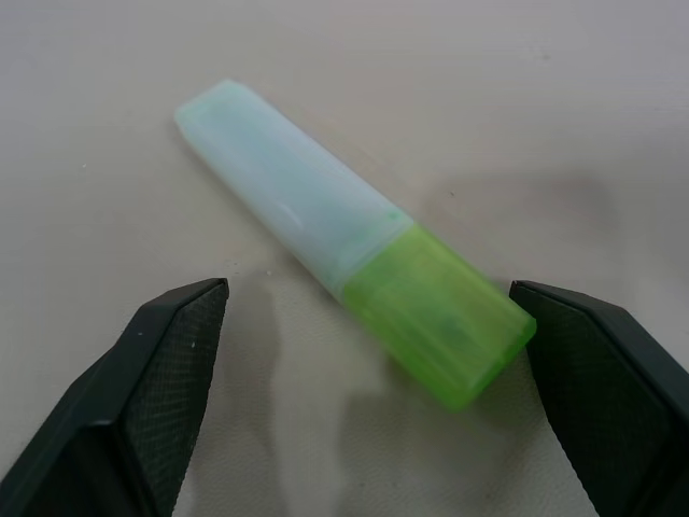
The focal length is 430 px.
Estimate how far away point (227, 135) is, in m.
0.112
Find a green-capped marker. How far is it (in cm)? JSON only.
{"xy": [438, 317], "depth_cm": 8.3}
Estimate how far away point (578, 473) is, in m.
0.072
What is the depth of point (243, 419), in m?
0.093
